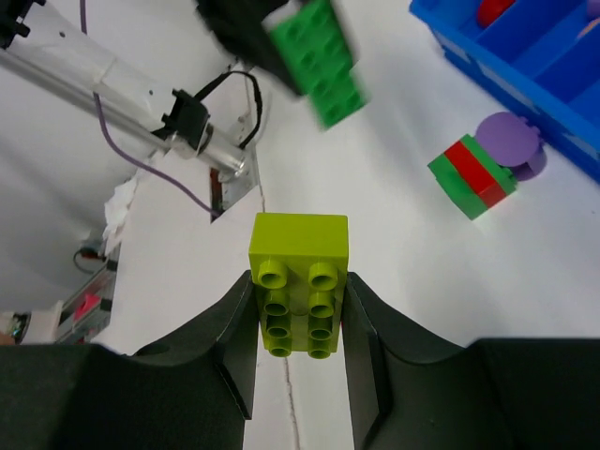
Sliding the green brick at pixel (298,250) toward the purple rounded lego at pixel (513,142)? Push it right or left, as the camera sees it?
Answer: right
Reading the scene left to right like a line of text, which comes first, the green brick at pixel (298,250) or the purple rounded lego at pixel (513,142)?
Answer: the green brick
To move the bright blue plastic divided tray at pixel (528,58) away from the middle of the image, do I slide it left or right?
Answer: right
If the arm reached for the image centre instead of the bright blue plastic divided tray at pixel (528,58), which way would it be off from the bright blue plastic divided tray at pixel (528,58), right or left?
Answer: left
